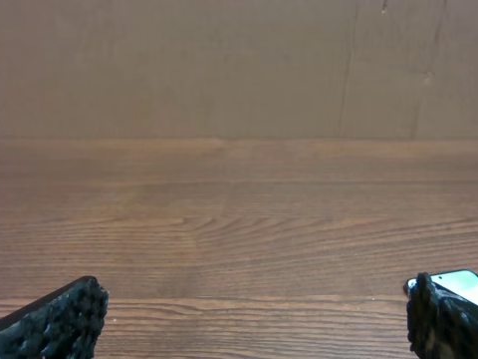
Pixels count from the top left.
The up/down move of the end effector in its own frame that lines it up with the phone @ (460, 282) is 0.15 m down.
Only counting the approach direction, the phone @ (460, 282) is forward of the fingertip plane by 0.16 m.
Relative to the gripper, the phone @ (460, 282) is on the right.
